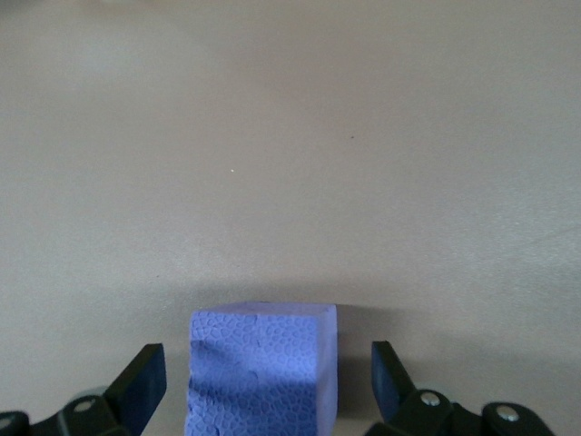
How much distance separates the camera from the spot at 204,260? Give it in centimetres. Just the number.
22.6
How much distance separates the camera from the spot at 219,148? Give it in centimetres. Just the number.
23.5
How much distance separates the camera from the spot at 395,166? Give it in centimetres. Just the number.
20.2
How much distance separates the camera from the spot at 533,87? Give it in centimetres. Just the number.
18.9
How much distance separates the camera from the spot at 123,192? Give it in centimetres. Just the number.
25.0
